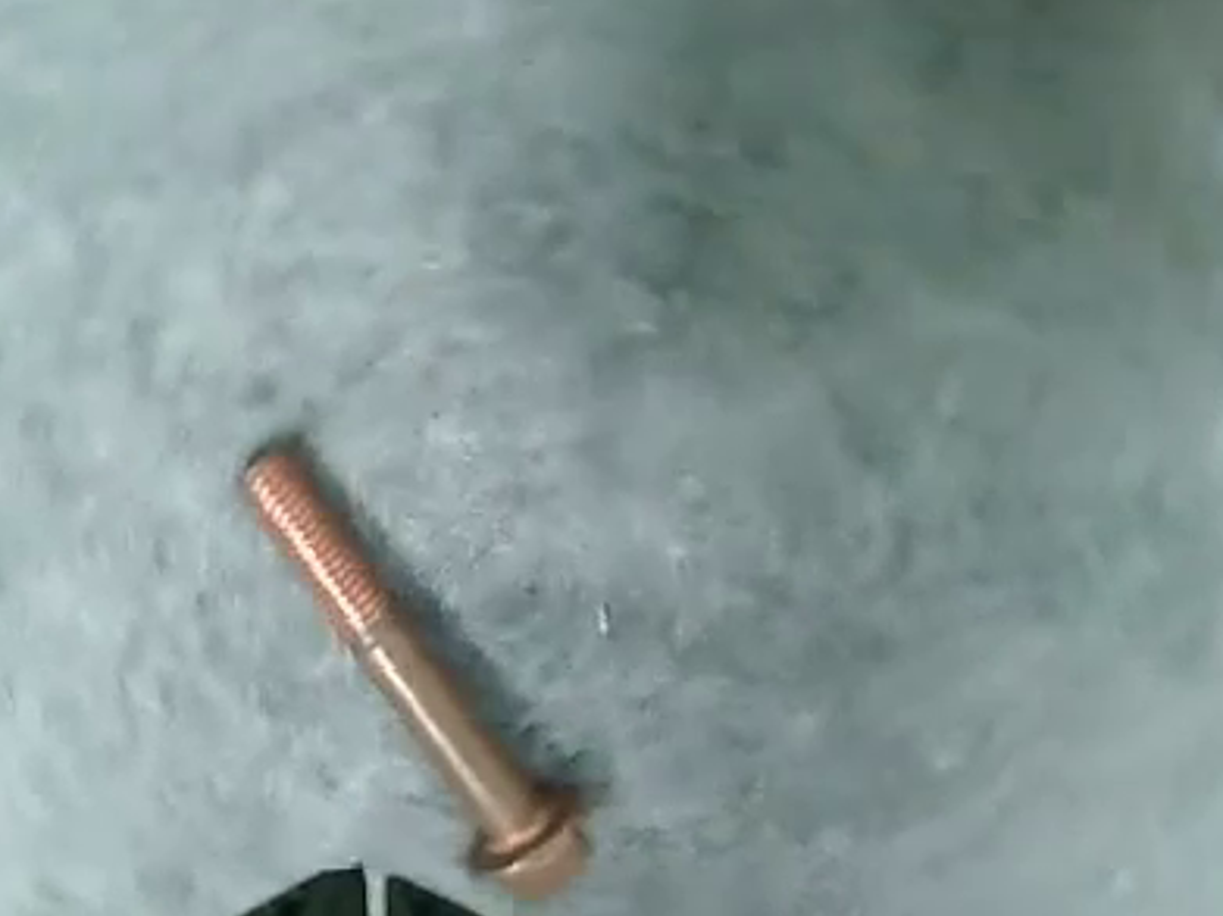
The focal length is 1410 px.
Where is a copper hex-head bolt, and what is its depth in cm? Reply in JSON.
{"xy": [530, 842], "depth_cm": 21.5}
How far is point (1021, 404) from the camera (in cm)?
19.8
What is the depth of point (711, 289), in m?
0.190
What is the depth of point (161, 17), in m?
0.175
